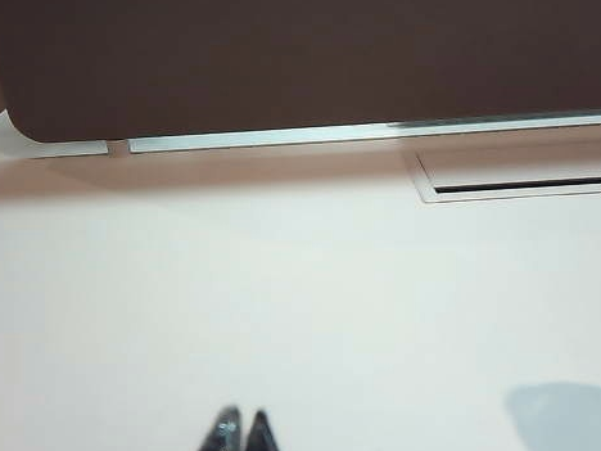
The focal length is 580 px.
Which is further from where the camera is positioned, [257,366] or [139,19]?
[139,19]

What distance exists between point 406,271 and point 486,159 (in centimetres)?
21.9

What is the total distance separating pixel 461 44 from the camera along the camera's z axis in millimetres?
579

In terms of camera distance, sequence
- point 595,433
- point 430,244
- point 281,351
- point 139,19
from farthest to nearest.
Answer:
1. point 139,19
2. point 430,244
3. point 281,351
4. point 595,433

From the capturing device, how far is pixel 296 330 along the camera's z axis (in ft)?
1.225

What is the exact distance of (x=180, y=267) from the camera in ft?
1.459

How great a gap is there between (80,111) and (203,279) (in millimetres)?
294

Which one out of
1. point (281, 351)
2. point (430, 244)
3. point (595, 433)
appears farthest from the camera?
point (430, 244)

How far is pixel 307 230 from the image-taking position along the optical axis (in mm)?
480

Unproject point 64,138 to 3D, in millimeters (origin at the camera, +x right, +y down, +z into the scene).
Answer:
(-256, -95, 633)

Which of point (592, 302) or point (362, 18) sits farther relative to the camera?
point (362, 18)

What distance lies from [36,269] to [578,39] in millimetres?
545

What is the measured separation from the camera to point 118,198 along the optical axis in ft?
1.820

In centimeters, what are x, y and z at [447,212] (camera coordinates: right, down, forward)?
(12.5, -1.1, 49.4)

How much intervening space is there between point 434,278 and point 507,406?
11.8 cm

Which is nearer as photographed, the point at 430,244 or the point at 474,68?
the point at 430,244

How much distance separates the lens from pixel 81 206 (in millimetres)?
546

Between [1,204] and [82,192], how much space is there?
0.242 feet

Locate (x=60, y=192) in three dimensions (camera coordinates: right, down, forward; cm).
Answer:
(-23.5, -3.3, 57.4)

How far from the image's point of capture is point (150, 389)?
0.337m

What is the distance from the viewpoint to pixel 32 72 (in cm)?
58.9

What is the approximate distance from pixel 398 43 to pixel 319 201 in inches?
7.39

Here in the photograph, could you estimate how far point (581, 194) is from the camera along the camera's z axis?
0.508 metres
